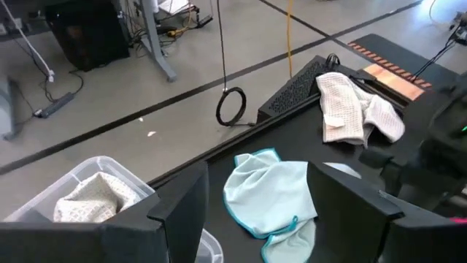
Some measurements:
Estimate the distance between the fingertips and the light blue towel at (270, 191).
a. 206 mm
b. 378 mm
b.
